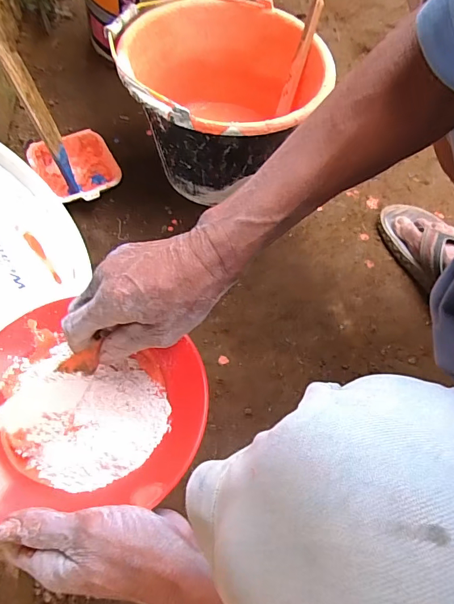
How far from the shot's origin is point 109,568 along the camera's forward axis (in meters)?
0.266

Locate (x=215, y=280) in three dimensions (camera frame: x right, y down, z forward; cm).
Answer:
(-0.8, -1.5, 30.6)

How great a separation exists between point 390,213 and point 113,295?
56.7 centimetres

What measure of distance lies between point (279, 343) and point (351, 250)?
214mm

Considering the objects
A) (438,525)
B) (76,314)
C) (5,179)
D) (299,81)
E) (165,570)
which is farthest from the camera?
(299,81)

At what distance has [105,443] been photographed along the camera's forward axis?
1.139 ft

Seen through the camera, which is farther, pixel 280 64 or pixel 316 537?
pixel 280 64

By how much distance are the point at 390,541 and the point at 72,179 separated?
0.680 metres

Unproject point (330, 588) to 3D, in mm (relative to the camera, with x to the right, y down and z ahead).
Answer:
(31, 86, 130)

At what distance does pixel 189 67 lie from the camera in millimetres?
711

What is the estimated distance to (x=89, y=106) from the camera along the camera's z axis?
80.6 cm

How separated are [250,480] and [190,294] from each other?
15.9cm

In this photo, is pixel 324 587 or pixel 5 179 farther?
pixel 5 179

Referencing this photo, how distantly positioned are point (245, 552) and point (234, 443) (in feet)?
1.223

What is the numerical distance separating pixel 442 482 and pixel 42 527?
0.828 ft

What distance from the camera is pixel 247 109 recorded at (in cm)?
75.9

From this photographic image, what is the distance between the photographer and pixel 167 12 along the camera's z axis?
0.641 m

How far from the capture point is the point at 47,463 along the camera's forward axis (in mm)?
340

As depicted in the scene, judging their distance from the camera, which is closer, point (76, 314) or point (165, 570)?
point (165, 570)

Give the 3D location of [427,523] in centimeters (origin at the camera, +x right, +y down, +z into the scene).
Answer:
(5.9, 6.5, 12.7)

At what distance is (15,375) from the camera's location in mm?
371

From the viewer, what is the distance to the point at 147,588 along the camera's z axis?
26.7cm

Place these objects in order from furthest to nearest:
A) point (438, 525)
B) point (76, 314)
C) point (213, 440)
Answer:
point (213, 440) → point (76, 314) → point (438, 525)
